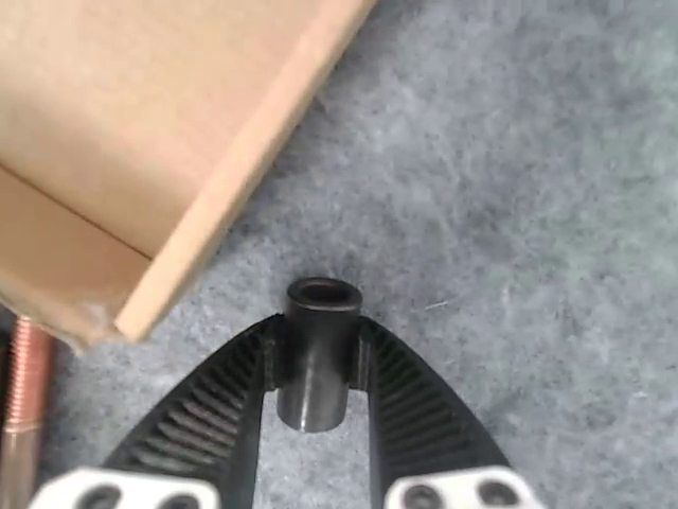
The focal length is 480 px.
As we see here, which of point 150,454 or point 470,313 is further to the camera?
point 470,313

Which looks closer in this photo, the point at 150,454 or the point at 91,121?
the point at 150,454

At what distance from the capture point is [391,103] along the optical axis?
4.82 inches

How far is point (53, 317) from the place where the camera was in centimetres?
8.7

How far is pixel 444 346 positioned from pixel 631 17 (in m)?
0.099

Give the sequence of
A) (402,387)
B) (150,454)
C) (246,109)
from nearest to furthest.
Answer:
(150,454) < (402,387) < (246,109)

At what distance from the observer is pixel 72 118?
4.68 inches

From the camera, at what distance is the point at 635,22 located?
0.406ft

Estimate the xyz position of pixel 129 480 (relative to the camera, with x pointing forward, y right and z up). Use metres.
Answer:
(0.072, -0.033, -0.034)

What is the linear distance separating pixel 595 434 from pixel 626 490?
21mm

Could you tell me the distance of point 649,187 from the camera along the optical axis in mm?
128

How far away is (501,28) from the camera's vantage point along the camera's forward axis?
0.122m

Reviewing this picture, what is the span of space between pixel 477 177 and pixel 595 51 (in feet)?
0.145

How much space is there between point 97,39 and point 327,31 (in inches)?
2.74

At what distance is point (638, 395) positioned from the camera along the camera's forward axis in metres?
0.135

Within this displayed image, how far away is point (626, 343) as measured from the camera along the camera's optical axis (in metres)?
0.133

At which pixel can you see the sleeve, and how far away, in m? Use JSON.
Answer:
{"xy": [316, 376], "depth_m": 0.111}

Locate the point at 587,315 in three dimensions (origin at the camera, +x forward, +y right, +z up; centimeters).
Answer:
(13.2, 6.5, -1.7)
